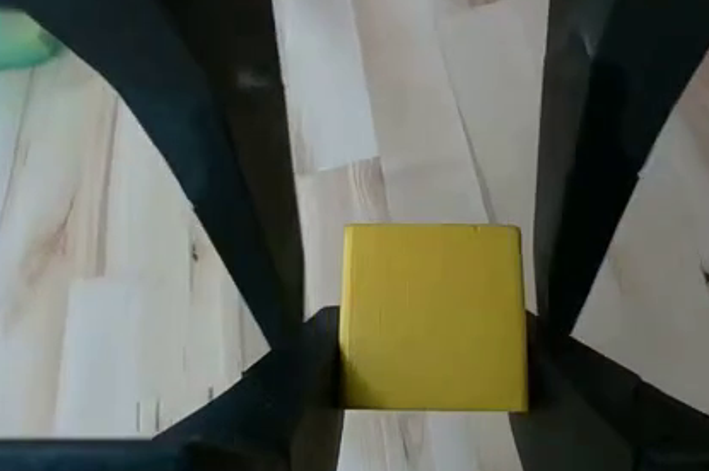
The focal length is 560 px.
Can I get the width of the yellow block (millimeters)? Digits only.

29

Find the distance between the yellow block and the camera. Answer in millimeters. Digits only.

87

